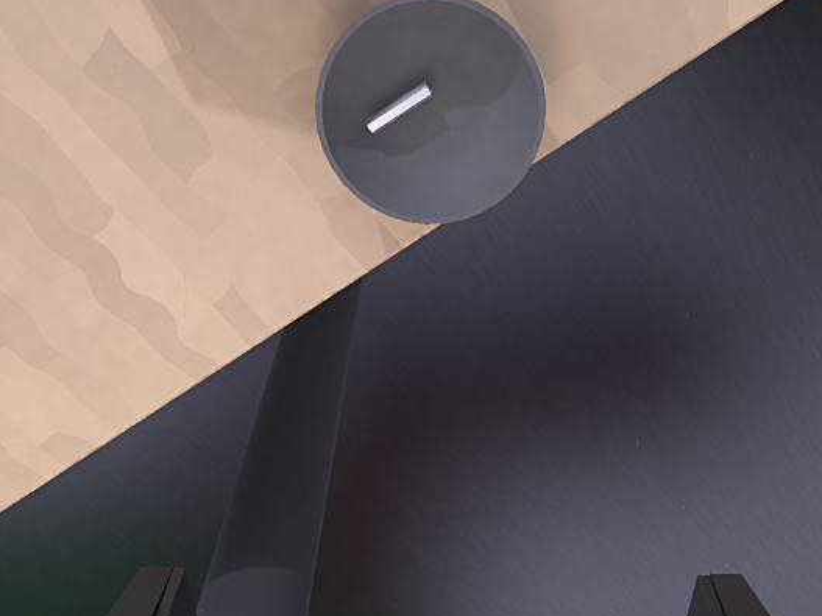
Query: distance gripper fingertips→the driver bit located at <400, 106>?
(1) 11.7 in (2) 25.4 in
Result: (1) 11.7 in
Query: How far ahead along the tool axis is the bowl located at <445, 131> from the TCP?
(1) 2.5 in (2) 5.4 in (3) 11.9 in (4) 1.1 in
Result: (3) 11.9 in
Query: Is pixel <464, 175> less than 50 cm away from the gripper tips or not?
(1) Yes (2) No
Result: (1) Yes
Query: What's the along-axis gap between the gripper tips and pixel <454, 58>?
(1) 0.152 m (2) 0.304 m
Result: (2) 0.304 m
